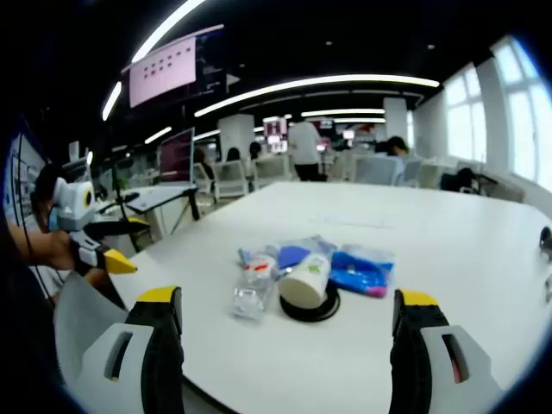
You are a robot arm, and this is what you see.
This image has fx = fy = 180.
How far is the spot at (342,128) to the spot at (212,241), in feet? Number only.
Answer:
20.3
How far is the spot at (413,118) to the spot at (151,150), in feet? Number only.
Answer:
28.0
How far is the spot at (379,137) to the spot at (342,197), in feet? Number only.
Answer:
19.3
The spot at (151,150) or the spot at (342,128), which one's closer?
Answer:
spot at (151,150)
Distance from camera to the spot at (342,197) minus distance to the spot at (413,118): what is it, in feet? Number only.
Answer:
-11.4
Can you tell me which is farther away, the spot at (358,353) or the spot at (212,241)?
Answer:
spot at (212,241)
